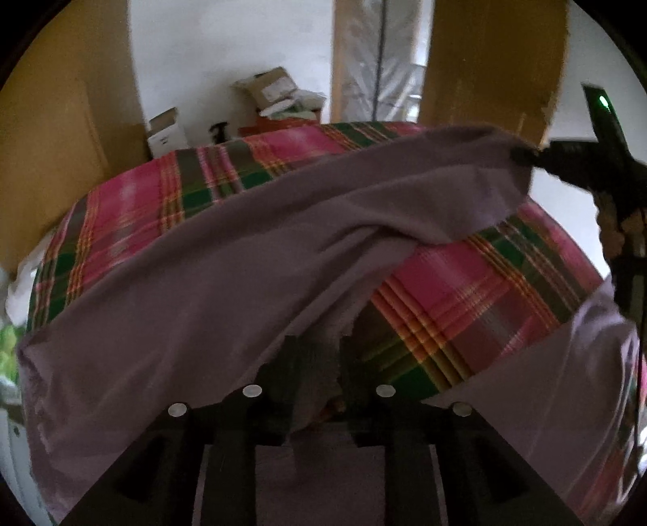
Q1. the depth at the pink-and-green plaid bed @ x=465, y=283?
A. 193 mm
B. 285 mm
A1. A.

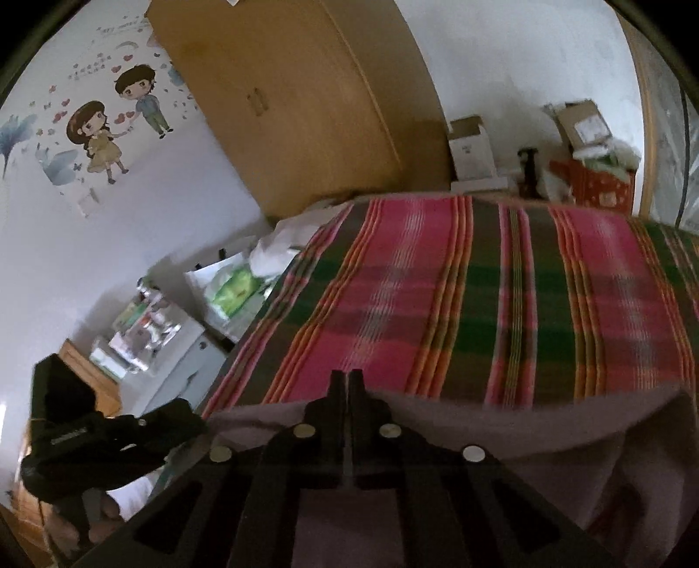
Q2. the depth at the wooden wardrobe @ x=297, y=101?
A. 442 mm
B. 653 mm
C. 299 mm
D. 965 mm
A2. B.

